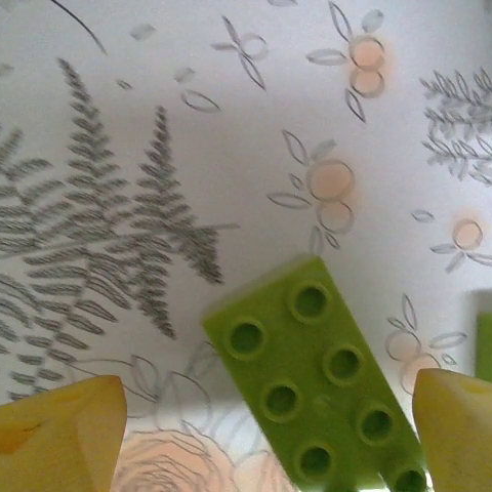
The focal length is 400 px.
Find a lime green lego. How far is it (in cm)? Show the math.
Pixel: (291, 345)
Edges: (261, 428), (377, 365)
Apparent size = sqrt((377 - 261)^2 + (428 - 365)^2) = 132 px
Actual size ≈ 3.1 cm
Depth = focal length * actual size / apparent size = 400 * 3.1 / 132 = 9.4 cm
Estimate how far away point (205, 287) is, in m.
0.108
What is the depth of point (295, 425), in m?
0.093
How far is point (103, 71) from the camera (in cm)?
10.5
